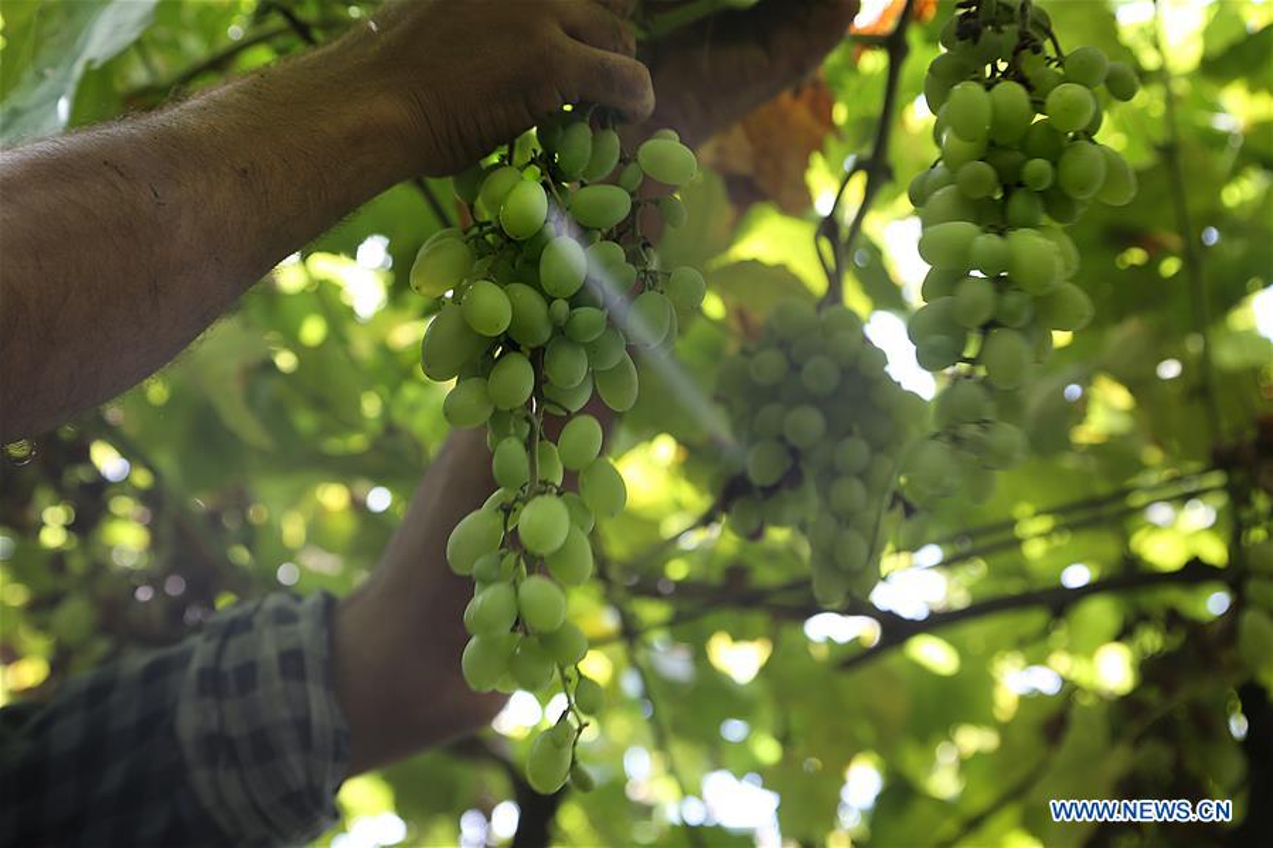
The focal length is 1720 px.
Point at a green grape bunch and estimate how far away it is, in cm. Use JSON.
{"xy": [535, 370], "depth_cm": 71.8}
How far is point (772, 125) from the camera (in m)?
1.01
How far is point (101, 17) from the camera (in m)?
0.86
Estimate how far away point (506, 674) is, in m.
0.70
